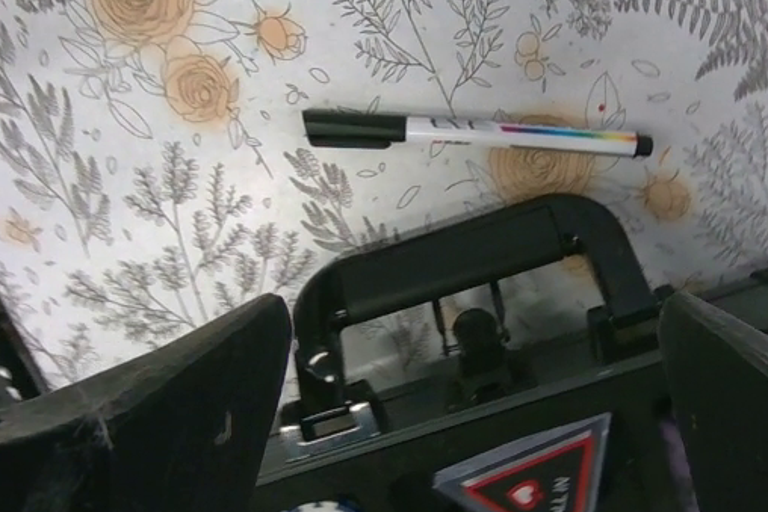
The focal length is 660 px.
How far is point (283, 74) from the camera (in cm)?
26.2
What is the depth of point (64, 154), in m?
0.264
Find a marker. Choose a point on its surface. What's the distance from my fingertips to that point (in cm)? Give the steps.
Where the fingertips would meet: at (472, 308), depth: about 14.9 cm
Marker: at (334, 129), depth: about 25.7 cm
Ahead = object depth - fingertip depth = 25.7 - 14.9 = 10.8 cm
Right of the fingertips: about -5.4 cm
Down from the fingertips: about -5.7 cm
Distance = sqrt(ahead^2 + right^2 + down^2) = sqrt(10.8^2 + (-5.4)^2 + (-5.7)^2) = 13.4 cm
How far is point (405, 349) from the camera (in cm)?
28.6
